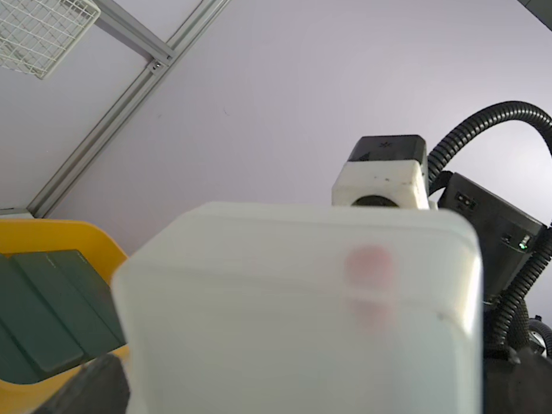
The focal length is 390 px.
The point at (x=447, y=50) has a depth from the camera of 0.723 m.
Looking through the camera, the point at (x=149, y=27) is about 0.718 m away.
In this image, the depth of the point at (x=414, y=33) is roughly 0.731 m.
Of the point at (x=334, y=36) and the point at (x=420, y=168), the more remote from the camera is the point at (x=334, y=36).
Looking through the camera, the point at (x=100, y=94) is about 0.782 m away.
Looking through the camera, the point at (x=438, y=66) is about 0.728 m away.
